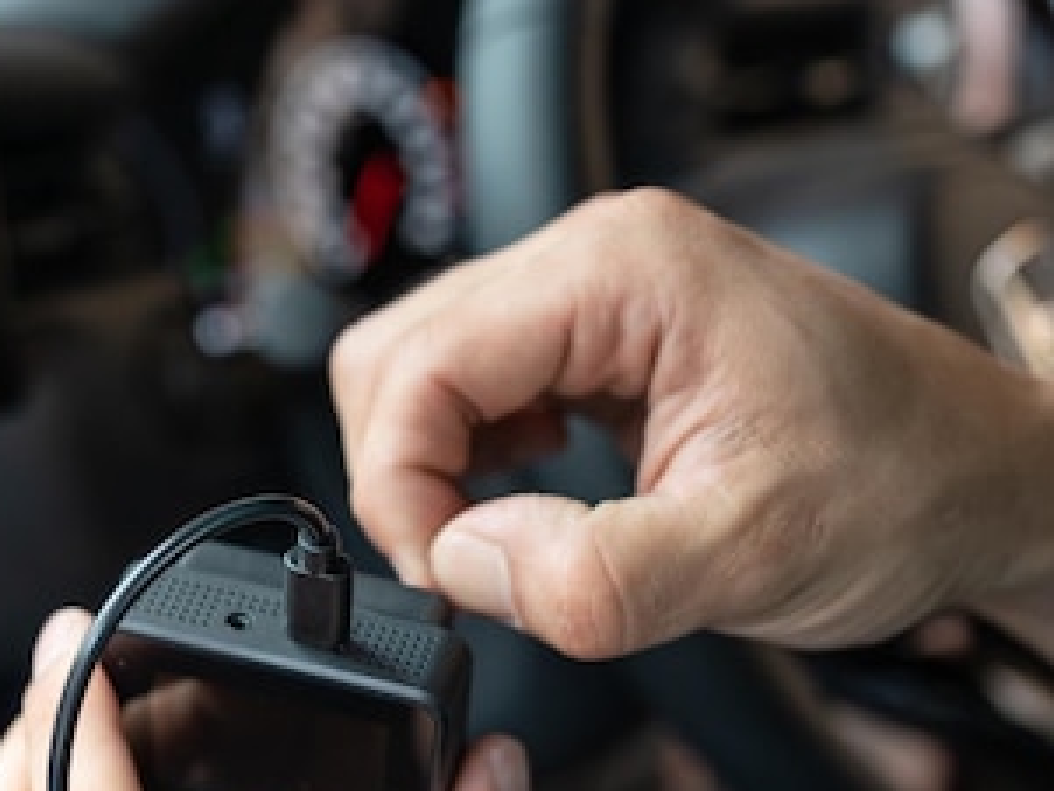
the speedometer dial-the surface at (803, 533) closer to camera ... the surface at (803, 533)
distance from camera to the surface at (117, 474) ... 95.6 cm
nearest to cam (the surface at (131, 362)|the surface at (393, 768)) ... the surface at (393, 768)
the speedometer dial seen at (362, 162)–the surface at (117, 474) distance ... 35.3 cm
